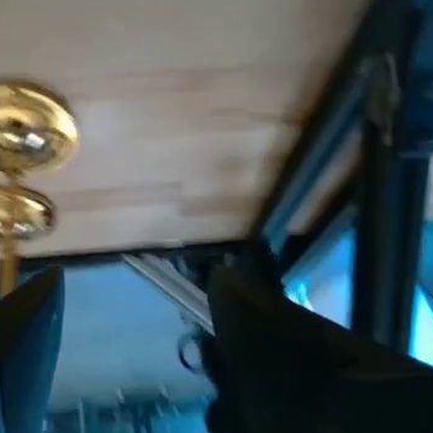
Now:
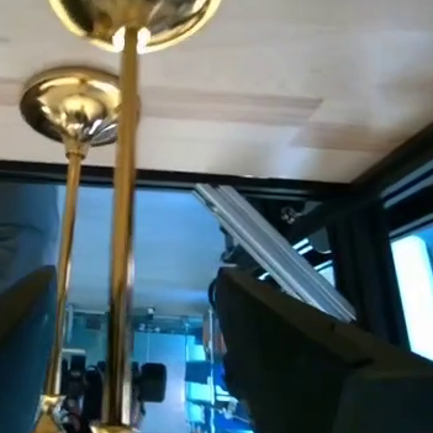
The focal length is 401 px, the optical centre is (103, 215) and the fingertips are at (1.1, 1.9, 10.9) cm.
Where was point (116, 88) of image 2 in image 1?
[29, 197]
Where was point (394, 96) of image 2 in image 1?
[232, 172]
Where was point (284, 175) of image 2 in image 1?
[183, 238]
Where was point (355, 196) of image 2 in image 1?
[247, 248]
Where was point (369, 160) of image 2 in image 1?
[241, 218]
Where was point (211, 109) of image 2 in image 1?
[106, 199]
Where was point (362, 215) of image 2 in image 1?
[256, 265]
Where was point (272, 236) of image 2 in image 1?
[189, 290]
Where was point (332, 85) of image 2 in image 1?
[182, 172]
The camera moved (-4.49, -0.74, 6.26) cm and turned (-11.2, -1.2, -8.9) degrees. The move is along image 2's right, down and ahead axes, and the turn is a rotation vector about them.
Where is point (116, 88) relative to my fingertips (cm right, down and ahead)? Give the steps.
In image 1: (29, 197)
Lens distortion: small
Without the rotation = (29, 197) rotated by (11.2, 1.2, 8.9) degrees = (45, 106)
Shift in x = 45 - 116 = -71 px
Pixels from centre = 45 - 103 = -58 px
Depth = (focal length * move right - pixels from centre * move ahead) / shift = (401 * (-4.49) - (-58) * 6.26) / (-71) = (-1800.49 - (-363.08)) / (-71) = -1437.41 / (-71) = 20.2 cm
Right of the camera = (x - centre x) * depth / focal length = (116 - 103) * 20.2 / 401 = 0.7 cm
Down from the camera = (y - centre y) * depth / focal length = (88 - 215) * 20.2 / 401 = -6.4 cm
From the fingertips = (right, down, depth) - fingertips = (0.7, -6.4, 20.2) - (1.1, 1.9, 10.9) = (-0.4, -8.3, 9.3) cm
If I closed now, would that point be between the fingertips? no
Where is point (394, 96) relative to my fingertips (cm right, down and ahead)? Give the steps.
In image 1: (232, 172)
Lens distortion: small
Without the rotation = (232, 172) rotated by (11.2, 1.2, 8.9) degrees = (258, 112)
Shift in x = 258 - 394 = -136 px
Pixels from centre = 258 - 103 = 155 px
Depth = (focal length * move right - pixels from centre * move ahead) / shift = (401 * (-4.49) - 155 * 6.26) / (-136) = (-1800.49 - 970.3) / (-136) = -2770.79 / (-136) = 20.4 cm
Right of the camera: about 15.0 cm
Down from the camera: about -6.1 cm
From the fingertips = (right, down, depth) - fingertips = (15.0, -6.1, 20.4) - (1.1, 1.9, 10.9) = (13.9, -8.0, 9.5) cm
If I closed now, would that point be between the fingertips? no
